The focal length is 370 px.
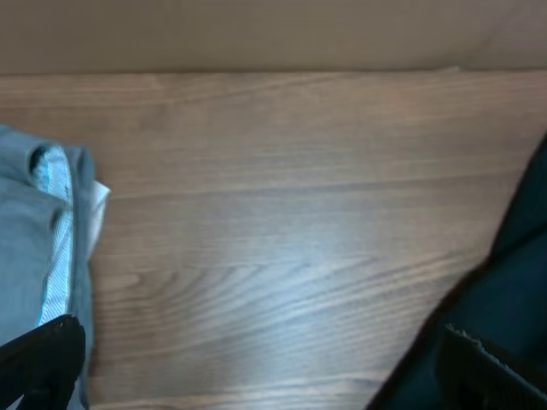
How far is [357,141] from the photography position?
18.69 inches

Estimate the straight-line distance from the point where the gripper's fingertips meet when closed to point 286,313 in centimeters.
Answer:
31.6

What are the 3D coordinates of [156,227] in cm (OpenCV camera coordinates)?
(-13.0, 2.5, 40.8)

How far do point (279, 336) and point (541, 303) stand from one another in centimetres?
29.8

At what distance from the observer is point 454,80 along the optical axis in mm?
525

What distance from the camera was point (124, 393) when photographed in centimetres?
35.5

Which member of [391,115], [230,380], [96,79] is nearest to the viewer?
[230,380]

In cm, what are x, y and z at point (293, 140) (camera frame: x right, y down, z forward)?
(2.4, -8.0, 46.3)

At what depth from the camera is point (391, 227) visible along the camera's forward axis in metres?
0.45

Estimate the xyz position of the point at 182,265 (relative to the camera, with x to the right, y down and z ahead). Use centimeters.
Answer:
(-9.9, 6.6, 39.9)

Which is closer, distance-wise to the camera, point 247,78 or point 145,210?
point 145,210

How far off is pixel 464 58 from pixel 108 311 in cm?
56.0

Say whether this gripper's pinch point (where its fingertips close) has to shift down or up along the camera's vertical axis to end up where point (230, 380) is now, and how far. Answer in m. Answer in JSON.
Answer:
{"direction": "down", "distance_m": 0.144}

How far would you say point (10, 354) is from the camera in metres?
0.07

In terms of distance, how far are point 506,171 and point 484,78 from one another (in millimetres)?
144

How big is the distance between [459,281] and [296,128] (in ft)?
0.88

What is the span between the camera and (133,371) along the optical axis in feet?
1.19

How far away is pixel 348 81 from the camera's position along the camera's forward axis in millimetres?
501

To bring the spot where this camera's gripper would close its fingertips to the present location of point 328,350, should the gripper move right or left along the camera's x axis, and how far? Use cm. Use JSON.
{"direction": "right", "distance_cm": 6.2}

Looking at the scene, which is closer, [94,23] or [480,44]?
[94,23]

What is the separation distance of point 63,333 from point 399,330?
39.1cm

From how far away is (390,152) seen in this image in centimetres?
47.7

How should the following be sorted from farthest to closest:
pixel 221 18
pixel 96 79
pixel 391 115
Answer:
pixel 391 115 → pixel 96 79 → pixel 221 18

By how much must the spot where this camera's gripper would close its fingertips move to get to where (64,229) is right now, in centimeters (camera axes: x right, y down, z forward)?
(-17.7, -1.3, 21.9)

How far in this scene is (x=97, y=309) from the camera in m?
0.37

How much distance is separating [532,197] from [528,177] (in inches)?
1.28
